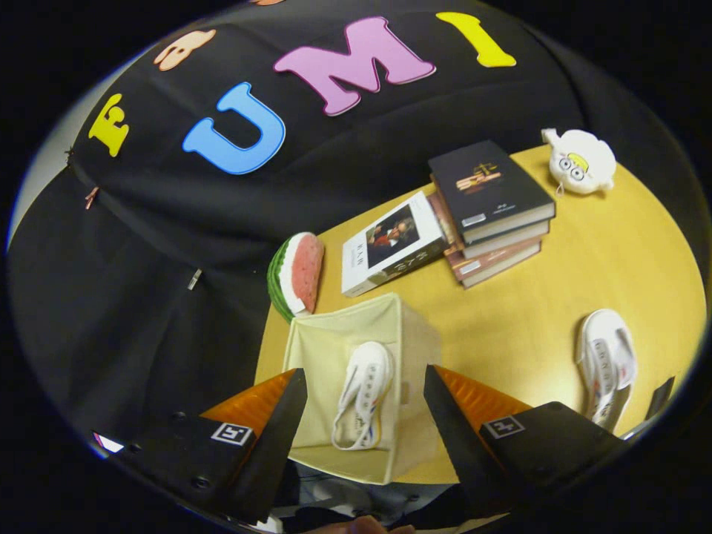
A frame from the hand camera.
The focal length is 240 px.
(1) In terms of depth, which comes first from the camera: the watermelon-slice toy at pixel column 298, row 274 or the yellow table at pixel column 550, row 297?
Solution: the yellow table
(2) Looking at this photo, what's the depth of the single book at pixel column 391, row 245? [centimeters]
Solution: 48.8 centimeters
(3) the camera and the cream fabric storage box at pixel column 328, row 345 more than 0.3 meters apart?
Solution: yes
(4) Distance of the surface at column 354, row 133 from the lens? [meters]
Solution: 0.584 meters
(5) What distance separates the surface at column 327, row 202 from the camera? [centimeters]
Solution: 78.2 centimeters
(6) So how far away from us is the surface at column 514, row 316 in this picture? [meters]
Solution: 0.321 meters
